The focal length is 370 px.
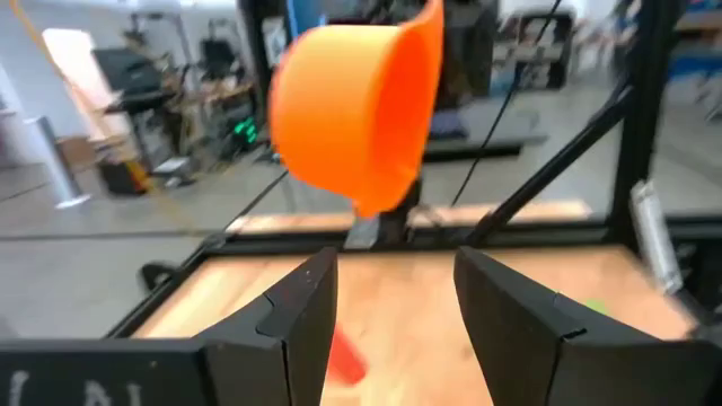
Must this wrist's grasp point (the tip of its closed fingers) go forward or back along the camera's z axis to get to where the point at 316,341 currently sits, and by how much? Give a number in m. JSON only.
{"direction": "back", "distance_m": 0.030}

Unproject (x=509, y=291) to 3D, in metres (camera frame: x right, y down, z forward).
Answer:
(0.030, 0.018, 0.076)

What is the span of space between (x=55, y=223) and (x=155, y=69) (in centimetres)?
187.9

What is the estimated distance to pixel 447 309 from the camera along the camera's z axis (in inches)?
19.30

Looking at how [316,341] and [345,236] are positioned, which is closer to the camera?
[316,341]

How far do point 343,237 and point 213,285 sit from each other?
0.24 meters

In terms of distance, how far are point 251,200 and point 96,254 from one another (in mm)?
1223

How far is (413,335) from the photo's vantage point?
0.46m

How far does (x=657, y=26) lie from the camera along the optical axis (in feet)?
1.46

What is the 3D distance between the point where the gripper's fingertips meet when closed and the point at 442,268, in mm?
491

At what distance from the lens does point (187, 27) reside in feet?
15.16

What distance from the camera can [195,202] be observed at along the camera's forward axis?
11.294ft

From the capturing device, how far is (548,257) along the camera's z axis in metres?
0.57

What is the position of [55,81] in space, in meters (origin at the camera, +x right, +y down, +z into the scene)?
(-3.531, -1.425, 4.135)

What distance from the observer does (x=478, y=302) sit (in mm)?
88

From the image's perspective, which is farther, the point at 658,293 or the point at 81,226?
the point at 81,226

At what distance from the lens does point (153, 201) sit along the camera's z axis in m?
3.62

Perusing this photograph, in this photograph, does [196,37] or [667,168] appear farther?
[196,37]

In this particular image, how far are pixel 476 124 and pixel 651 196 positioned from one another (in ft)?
1.96

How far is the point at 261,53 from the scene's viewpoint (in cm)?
99.7

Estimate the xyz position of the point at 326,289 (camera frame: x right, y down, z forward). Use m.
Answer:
(-0.009, 0.020, 0.088)

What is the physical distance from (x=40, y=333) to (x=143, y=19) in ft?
12.86

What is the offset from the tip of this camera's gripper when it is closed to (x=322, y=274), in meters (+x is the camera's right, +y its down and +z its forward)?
(-0.020, -0.003, -0.024)

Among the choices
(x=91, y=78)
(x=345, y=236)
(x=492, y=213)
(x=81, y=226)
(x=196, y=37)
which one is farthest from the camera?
(x=196, y=37)

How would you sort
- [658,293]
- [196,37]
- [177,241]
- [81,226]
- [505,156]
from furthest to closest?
[196,37], [81,226], [177,241], [505,156], [658,293]

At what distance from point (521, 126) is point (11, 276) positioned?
3340 mm

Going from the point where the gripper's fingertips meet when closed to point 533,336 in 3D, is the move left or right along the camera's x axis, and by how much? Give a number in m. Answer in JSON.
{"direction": "right", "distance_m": 0.020}
